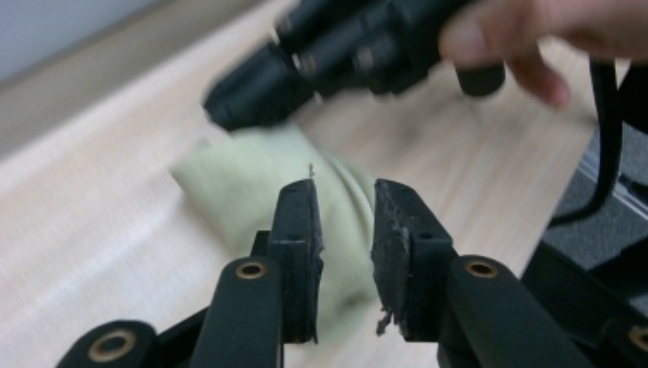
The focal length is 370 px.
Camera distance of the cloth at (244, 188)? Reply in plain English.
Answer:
The cloth at (244, 188) appears at a camera distance of 144 mm.
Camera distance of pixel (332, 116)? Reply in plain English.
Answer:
Pixel (332, 116) appears at a camera distance of 203 mm.
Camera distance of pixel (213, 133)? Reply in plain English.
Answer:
Pixel (213, 133) appears at a camera distance of 181 mm.
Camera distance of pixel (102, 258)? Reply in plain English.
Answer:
Pixel (102, 258) appears at a camera distance of 145 mm.
